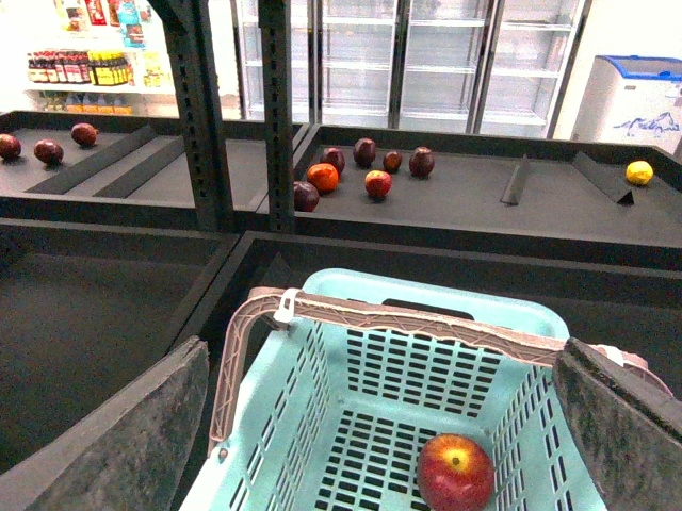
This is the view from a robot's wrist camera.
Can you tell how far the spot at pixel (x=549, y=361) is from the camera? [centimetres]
26
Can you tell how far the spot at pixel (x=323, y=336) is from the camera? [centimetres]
53
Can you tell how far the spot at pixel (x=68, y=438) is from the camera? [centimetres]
7
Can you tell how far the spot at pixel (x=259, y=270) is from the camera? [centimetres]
82
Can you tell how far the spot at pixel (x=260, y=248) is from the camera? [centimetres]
83
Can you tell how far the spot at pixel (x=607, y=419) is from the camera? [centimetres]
8
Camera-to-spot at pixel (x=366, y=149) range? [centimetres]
146
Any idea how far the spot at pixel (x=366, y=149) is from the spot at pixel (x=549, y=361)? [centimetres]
128
